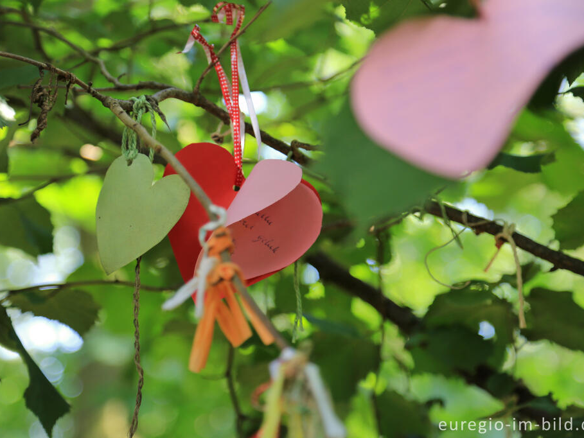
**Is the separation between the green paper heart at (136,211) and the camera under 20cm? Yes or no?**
No.

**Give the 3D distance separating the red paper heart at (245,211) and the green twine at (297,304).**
Approximately 7.8cm.

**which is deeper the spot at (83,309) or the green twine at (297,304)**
The spot at (83,309).

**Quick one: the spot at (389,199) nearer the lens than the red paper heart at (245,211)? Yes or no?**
Yes.

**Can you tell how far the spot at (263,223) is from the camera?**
Approximately 57.6cm.

